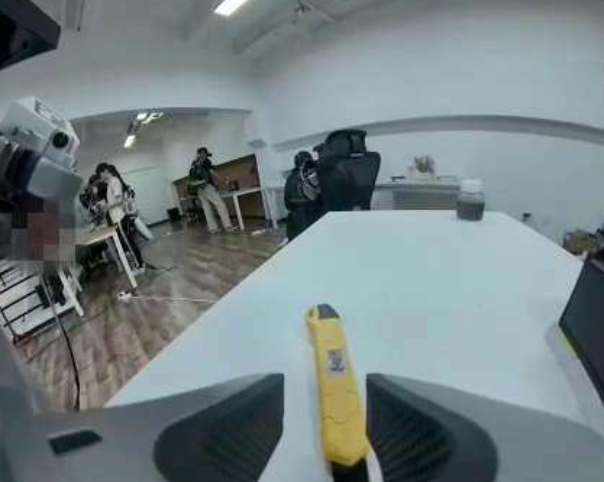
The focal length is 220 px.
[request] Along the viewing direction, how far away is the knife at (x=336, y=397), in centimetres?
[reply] 11.6 centimetres.
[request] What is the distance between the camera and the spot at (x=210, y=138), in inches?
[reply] 198.1 inches.
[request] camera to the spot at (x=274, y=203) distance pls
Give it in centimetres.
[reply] 409.5 centimetres.
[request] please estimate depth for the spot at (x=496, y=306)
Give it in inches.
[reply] 7.1 inches.
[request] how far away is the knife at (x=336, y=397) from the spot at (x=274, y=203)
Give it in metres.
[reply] 4.095 metres.
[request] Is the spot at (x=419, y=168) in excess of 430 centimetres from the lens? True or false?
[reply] False.
